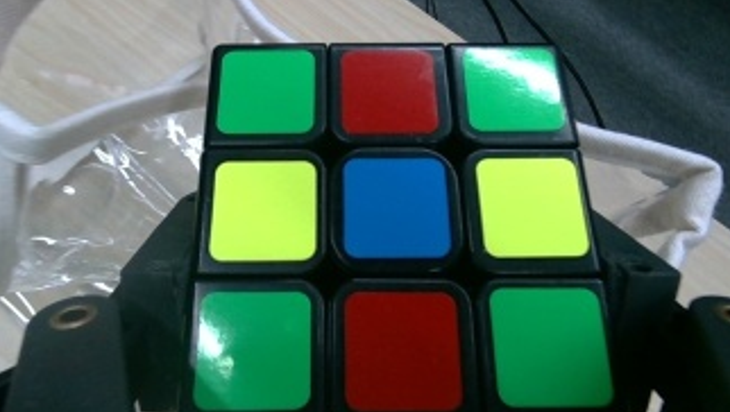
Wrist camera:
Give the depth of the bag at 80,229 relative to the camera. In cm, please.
about 26.5 cm
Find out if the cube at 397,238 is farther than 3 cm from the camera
yep
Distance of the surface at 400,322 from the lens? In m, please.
about 0.065 m
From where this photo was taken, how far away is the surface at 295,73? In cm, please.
about 7.3 cm
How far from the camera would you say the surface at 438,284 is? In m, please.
about 0.066 m
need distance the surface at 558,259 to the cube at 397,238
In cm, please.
about 2.2 cm
